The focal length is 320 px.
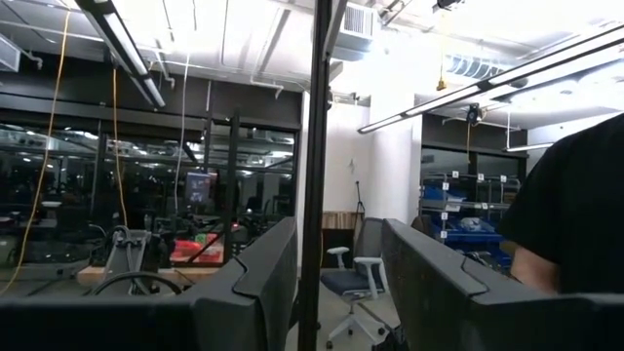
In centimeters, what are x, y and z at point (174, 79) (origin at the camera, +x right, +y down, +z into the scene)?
(-209.9, -148.6, 471.1)

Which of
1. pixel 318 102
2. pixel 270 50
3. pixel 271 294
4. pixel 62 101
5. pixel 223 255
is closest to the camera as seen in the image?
pixel 271 294

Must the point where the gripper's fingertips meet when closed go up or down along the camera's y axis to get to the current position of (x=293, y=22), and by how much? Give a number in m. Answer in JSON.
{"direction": "up", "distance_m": 1.675}

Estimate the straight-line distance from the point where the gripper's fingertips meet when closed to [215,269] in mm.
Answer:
1987

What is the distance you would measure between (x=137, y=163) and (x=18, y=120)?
152.6cm

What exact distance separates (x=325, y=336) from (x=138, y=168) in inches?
133.22

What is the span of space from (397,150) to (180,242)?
352.6 centimetres

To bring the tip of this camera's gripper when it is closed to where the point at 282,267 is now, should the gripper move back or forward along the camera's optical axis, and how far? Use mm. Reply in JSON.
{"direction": "back", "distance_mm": 33}

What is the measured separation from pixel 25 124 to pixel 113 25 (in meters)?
3.235

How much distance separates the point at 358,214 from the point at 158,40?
146.37 inches

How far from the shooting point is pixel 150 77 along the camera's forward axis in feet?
10.037

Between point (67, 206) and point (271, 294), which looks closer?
point (271, 294)

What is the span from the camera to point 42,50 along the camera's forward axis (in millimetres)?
4130

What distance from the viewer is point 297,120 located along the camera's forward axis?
17.124ft

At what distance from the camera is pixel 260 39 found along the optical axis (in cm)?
367.1

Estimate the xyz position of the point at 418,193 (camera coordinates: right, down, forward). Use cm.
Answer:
(164.7, 23.6, 496.7)

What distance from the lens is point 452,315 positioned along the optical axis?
6.3cm

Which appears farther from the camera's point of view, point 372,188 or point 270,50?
point 372,188

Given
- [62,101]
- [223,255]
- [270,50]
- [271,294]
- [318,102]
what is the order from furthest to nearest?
1. [62,101]
2. [270,50]
3. [223,255]
4. [318,102]
5. [271,294]

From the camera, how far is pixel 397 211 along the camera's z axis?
4760 mm

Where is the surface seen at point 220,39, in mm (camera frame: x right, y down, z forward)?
(-1100, -1642, 3711)

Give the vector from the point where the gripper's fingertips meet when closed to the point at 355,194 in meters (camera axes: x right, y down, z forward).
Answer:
(0.659, 0.240, 5.022)

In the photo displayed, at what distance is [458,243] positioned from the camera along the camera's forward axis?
472.4cm

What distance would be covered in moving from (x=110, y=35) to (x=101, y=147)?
268.8 cm

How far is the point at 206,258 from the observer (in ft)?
6.804

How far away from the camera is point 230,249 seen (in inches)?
87.17
